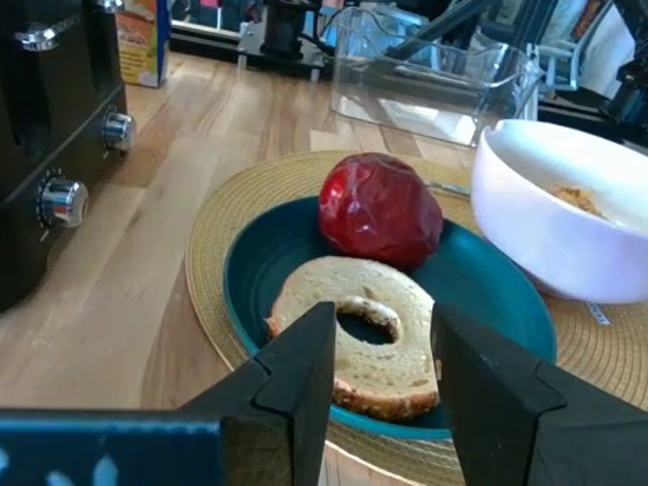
[request] I need to know which is nearer the camera, point (504,326) or point (46,71). Answer in JSON.
[reply] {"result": "point (46,71)"}
[request] What's the distance to point (402,136) from the camera position (centimeters)? Answer in JSON.
[reply] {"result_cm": 56.3}
[request] How far back from the lens is point (346,241) (centimeters)? Answer in JSON.
[reply] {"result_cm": 29.5}
